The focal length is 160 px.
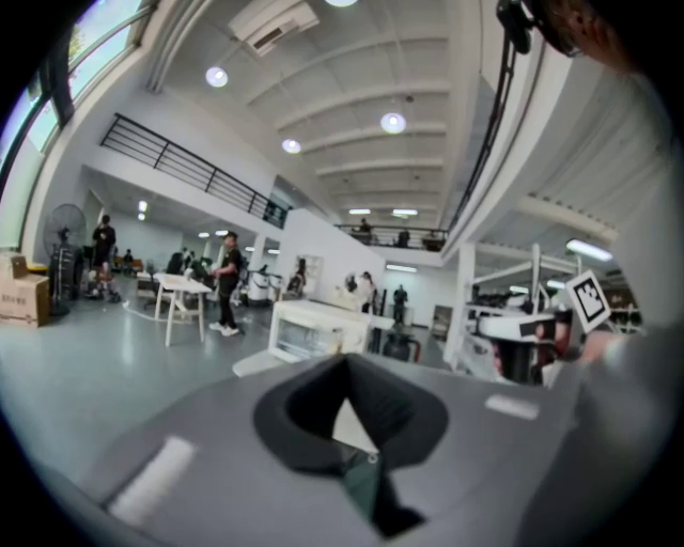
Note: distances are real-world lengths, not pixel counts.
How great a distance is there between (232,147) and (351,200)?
596.1 centimetres

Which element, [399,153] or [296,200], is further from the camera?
[296,200]

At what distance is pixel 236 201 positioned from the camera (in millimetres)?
3952

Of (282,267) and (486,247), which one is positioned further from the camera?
(282,267)

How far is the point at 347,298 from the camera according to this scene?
4089mm

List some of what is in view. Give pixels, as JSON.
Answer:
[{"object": "toaster oven", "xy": [315, 329]}]

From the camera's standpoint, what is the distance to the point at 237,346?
76.10 inches

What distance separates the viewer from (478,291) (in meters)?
5.955

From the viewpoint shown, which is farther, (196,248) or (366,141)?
(196,248)

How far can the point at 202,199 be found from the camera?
2.945 m

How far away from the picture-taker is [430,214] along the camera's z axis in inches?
297.29

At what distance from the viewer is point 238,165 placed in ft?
12.024

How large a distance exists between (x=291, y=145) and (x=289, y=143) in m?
0.092

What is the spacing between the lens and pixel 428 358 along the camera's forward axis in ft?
8.857

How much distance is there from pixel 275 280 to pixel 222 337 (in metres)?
2.751

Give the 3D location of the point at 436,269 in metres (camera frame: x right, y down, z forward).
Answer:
(3.637, -0.166, 5.707)

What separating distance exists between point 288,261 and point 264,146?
396.7 centimetres

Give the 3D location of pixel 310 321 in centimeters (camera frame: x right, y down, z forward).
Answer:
(-12.8, 18.7, 61.7)
